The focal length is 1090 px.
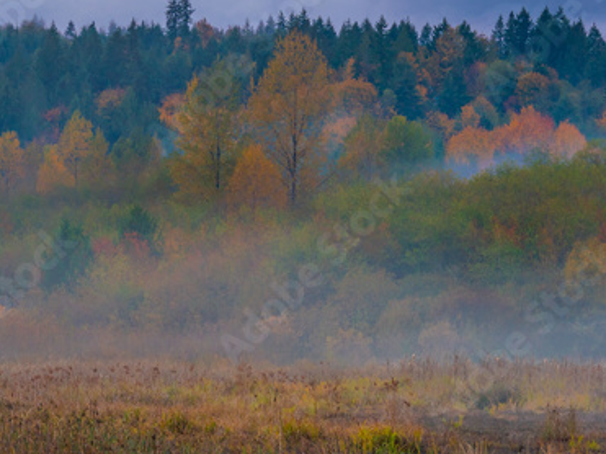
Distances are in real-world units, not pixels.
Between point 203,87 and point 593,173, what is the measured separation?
22172 millimetres

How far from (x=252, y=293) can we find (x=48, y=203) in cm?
2802

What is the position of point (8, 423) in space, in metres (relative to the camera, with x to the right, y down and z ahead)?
(-5.07, 3.42, 18.46)

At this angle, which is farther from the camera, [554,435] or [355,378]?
[355,378]

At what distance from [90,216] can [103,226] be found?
9.93 feet

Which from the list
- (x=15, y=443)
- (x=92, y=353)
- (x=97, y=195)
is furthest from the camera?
(x=97, y=195)

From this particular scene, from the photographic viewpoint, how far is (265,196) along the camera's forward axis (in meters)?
58.8

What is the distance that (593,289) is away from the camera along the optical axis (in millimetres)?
55108

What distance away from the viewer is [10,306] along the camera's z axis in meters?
56.0

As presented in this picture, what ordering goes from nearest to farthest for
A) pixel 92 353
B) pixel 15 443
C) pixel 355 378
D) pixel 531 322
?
pixel 15 443, pixel 355 378, pixel 92 353, pixel 531 322

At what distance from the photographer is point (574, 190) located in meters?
61.7

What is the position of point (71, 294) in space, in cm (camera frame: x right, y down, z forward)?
(-1214, 358, 5649)

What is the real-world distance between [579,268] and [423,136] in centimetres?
2239

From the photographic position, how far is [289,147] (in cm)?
6235

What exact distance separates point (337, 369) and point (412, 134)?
3966 cm

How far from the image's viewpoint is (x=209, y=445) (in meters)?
18.9

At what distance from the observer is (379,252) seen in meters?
55.8

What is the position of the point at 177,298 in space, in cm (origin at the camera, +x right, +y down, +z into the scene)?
(-628, 356, 5445)

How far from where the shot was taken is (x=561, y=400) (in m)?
29.0

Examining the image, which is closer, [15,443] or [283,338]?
[15,443]

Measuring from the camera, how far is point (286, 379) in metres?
32.9

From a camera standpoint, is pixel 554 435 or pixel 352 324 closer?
pixel 554 435

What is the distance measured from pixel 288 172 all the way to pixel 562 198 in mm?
14467
